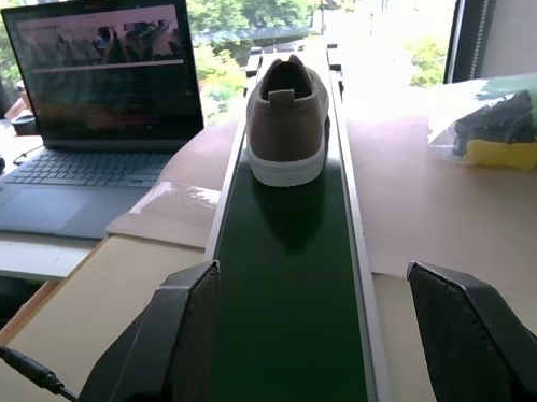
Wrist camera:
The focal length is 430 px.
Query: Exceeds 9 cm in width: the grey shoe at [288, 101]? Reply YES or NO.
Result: NO
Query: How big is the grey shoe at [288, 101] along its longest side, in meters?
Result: 0.088 m
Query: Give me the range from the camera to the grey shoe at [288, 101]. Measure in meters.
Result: 0.279 m
